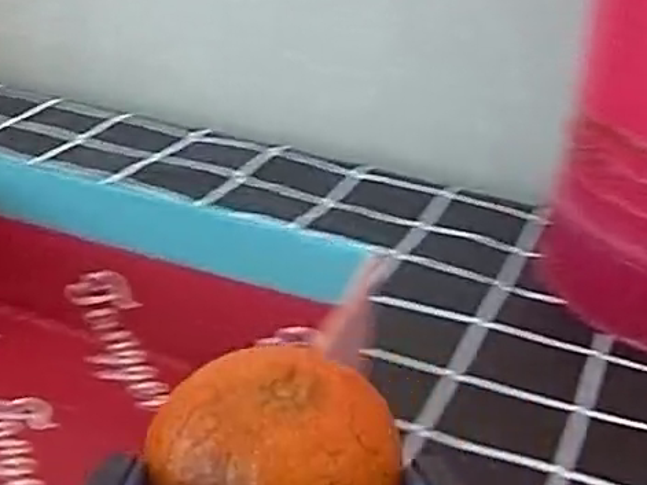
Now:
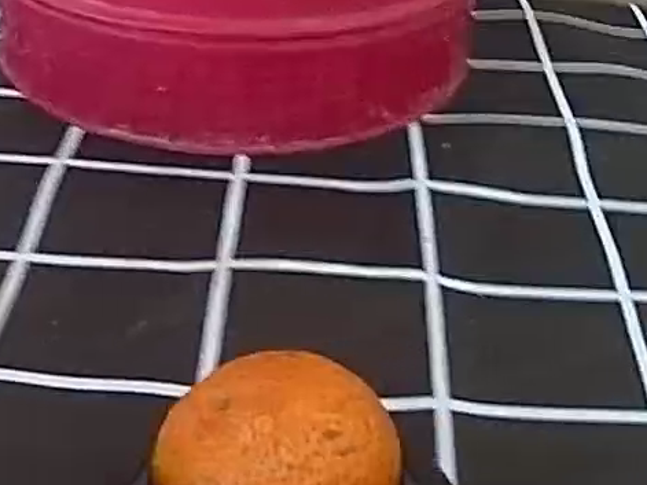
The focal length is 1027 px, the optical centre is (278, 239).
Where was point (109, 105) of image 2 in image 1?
[636, 323]
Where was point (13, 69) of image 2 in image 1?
[557, 283]
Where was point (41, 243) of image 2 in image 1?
[597, 405]
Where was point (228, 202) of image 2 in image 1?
out of view
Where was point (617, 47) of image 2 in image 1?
out of view
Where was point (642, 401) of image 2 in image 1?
out of view
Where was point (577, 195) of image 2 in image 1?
out of view
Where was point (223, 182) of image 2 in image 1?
out of view
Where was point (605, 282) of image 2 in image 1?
out of view
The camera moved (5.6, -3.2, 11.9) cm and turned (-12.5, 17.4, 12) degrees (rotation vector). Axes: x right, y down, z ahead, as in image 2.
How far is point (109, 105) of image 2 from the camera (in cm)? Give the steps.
Same point in image 1: (636, 323)
Lens distortion: too large to triangulate
Depth ≈ 26.2 cm
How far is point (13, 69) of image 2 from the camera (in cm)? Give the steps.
Same point in image 1: (557, 283)
Lens distortion: too large to triangulate
Depth ≈ 28.5 cm
